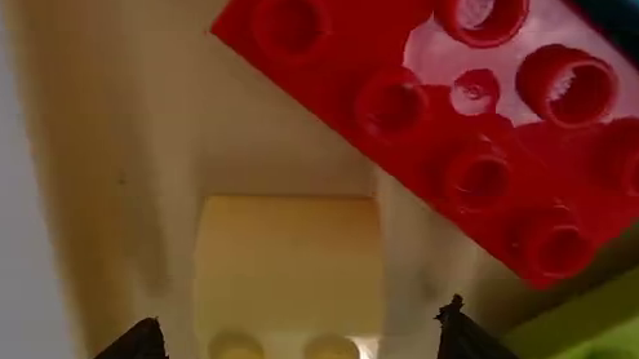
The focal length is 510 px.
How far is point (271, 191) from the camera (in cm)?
9.9
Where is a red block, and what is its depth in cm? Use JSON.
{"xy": [444, 65], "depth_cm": 6.7}
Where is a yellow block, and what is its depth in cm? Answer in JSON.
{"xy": [289, 264], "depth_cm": 8.7}
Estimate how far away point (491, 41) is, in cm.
6.3
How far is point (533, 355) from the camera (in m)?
0.090
